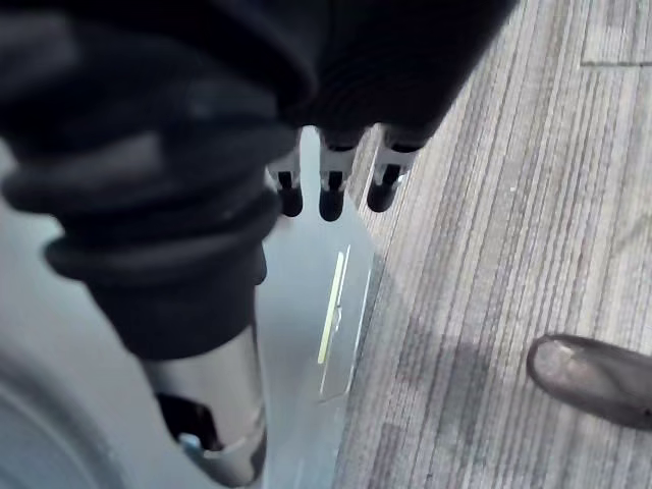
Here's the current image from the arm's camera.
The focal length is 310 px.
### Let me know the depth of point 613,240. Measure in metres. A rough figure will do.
~0.31 metres.

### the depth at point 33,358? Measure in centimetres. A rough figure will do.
~7 centimetres.

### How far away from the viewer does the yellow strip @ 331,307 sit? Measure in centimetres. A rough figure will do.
~25 centimetres.

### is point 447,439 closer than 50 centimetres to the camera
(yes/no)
Yes.

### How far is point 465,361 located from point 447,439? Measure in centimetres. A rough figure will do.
~8 centimetres.

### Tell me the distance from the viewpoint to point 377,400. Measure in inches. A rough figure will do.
~14 inches.

